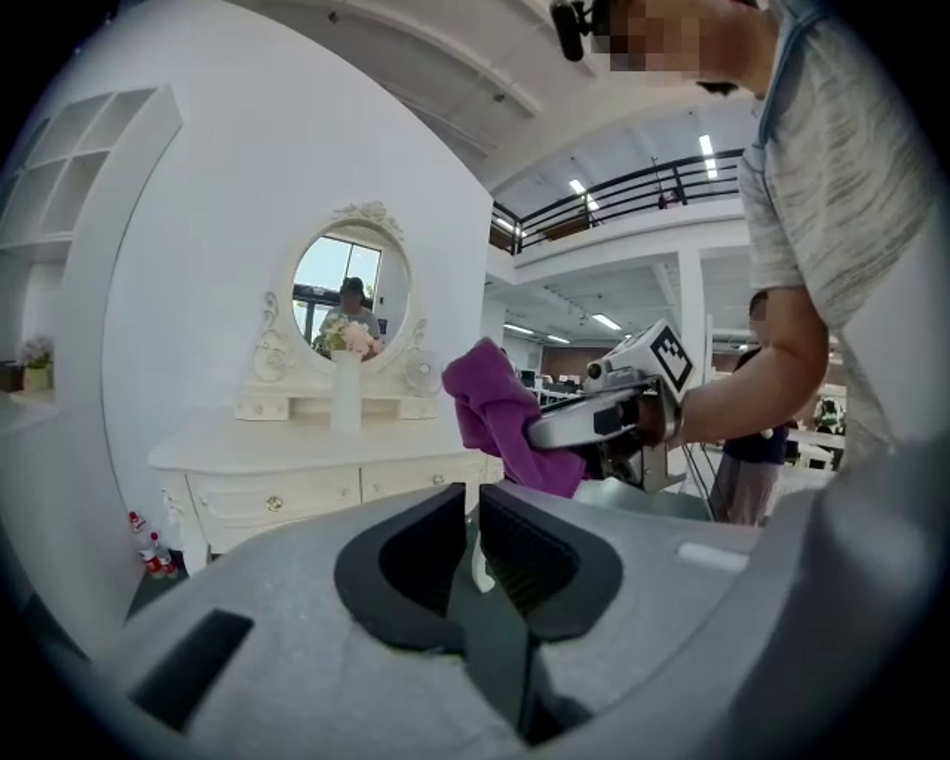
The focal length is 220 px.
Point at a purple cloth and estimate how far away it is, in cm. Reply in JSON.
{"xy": [493, 403], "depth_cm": 16.6}
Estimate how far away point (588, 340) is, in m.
5.190
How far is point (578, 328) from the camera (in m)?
5.071
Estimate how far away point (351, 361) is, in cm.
58.3
